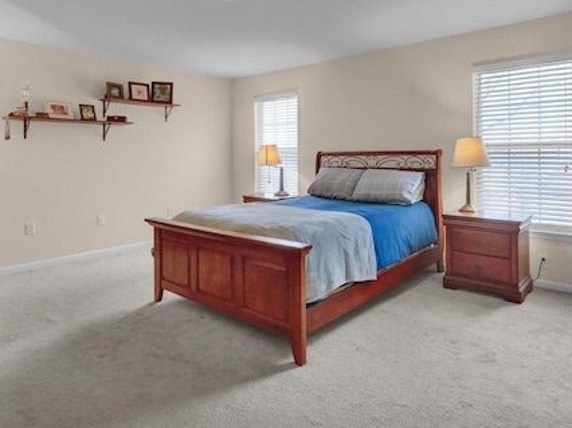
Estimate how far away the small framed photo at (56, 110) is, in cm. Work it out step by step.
Edge pixels: (44, 109), (71, 110)
Real size ~ 30.1 cm
Size in pixels = sqrt((71 - 44)**2 + (110 - 109)**2) = 27 px
Focal length ~ 400 px
Distance = focal length * real size / size in pixels = 400 * 30.1 / 27 = 445.9 cm
